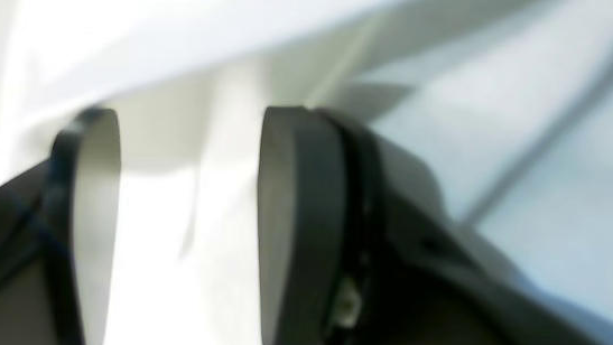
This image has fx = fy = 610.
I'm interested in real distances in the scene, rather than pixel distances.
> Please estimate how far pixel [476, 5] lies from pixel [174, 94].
Around 86 millimetres
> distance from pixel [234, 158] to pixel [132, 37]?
Around 54 millimetres
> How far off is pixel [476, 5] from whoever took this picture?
Around 118 millimetres
